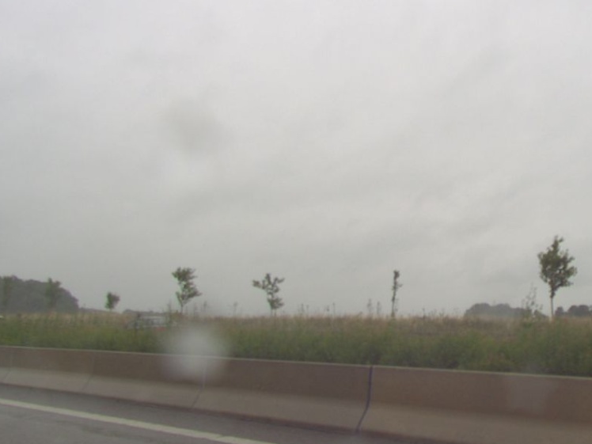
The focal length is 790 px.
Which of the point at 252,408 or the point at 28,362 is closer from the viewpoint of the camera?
the point at 252,408

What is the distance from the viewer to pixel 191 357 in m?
12.8

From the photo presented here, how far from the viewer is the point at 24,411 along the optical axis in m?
12.7

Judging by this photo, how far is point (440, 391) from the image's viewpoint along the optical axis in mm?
8480

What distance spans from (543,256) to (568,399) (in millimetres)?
29520

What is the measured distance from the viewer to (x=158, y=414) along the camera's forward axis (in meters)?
12.2

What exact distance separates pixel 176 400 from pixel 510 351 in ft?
18.5

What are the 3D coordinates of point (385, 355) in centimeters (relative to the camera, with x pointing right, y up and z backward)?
(119, -171, -1029)

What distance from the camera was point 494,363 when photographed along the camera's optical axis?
28.1ft

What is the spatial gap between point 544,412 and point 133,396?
25.3 feet

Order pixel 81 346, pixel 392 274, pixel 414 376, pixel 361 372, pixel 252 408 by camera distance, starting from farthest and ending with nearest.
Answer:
1. pixel 392 274
2. pixel 81 346
3. pixel 252 408
4. pixel 361 372
5. pixel 414 376

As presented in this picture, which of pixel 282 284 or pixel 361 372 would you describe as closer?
pixel 361 372

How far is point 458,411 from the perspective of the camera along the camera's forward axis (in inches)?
325

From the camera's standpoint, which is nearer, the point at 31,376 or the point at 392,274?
the point at 31,376

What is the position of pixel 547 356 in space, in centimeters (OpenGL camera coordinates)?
(274, -142, -826)

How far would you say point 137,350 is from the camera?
14184 mm

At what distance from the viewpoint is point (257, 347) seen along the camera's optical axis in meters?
12.1

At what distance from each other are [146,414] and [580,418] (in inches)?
281

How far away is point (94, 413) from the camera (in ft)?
40.2

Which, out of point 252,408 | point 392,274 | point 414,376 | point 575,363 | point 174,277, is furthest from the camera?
point 174,277

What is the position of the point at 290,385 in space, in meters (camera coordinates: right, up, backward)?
(-0.06, -2.12, -10.53)

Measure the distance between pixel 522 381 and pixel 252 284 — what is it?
140ft

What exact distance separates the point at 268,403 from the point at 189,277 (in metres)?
48.1
